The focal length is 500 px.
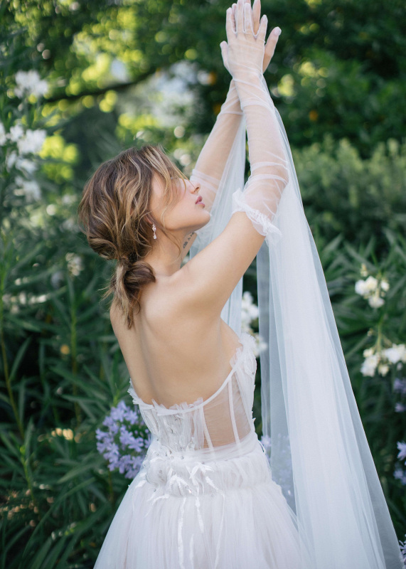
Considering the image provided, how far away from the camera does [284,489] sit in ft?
5.57

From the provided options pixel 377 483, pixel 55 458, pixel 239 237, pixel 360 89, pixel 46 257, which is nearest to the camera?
pixel 239 237

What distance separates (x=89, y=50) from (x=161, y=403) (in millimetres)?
4872

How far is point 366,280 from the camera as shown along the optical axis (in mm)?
2480

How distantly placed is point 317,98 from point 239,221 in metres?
3.77

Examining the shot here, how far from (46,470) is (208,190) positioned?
158cm

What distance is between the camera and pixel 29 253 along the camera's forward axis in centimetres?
270

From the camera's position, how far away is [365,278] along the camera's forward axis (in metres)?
2.52

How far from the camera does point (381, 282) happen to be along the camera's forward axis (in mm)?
2377

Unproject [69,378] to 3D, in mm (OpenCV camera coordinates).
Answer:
(-675, 472, 2508)

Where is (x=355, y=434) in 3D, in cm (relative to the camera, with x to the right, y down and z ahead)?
(44, 43, 143)

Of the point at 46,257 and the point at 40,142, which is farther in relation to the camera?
the point at 46,257

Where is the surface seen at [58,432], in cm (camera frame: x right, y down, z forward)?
(-84, 87, 291)

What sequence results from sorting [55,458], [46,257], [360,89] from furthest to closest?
[360,89] > [46,257] > [55,458]

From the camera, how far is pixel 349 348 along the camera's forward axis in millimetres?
2893

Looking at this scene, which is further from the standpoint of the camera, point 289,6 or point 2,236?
point 289,6

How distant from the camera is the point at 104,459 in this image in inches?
83.3

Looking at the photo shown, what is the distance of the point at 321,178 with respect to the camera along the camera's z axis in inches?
149

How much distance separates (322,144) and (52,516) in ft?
12.3

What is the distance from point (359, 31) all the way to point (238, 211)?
4.41 metres

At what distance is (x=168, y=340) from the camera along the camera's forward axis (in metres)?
1.27

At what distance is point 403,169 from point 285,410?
2.59m

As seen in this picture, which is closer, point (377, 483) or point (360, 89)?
point (377, 483)
